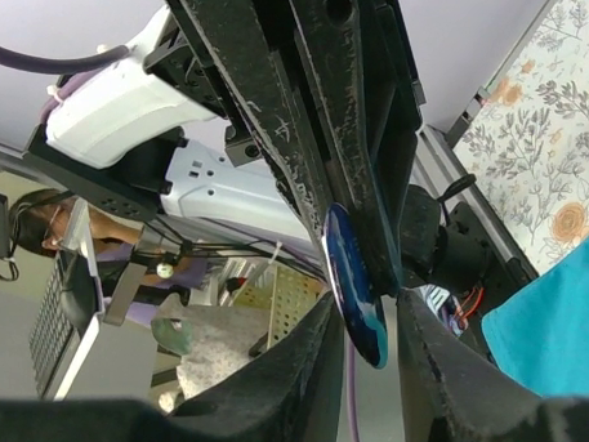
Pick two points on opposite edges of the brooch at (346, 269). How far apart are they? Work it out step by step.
True span ≈ 3.9 cm
Edges: (326, 215), (382, 366)
Span in pixels = √((382 - 326)² + (366 - 215)²) = 161 px
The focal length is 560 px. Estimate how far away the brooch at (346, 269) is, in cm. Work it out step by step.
Depth = focal length · true span / span in pixels = 560 · 3.9 / 161 = 13.6 cm
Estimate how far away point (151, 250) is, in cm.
84.9
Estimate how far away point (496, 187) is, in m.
0.643
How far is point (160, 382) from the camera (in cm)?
264.9
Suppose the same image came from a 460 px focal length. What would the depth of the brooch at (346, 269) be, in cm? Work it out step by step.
Depth = focal length · true span / span in pixels = 460 · 3.9 / 161 = 11.1 cm
